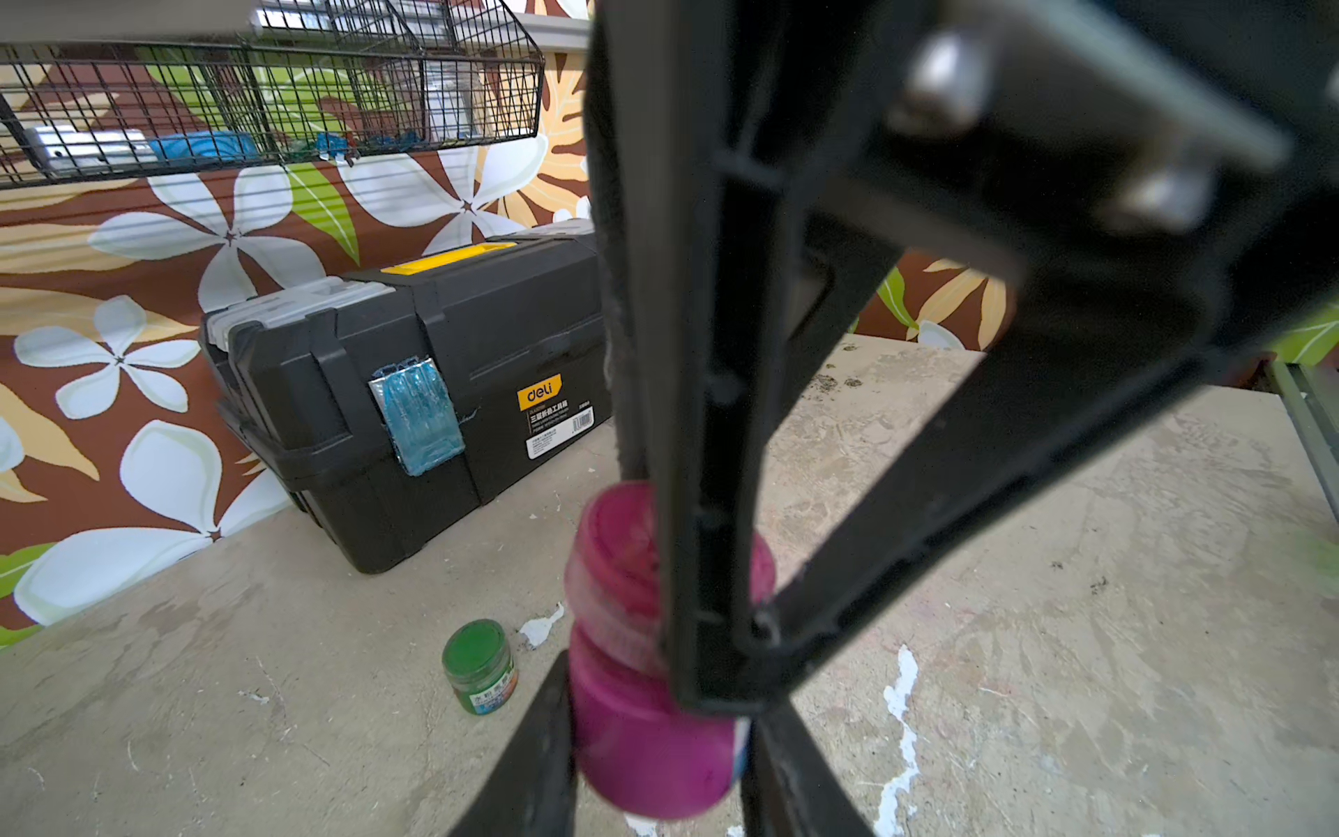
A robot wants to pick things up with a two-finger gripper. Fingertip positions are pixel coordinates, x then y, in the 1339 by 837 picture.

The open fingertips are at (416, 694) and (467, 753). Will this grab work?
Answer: No

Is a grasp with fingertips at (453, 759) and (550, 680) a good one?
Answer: No

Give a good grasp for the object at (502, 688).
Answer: [[438, 713], [532, 649]]

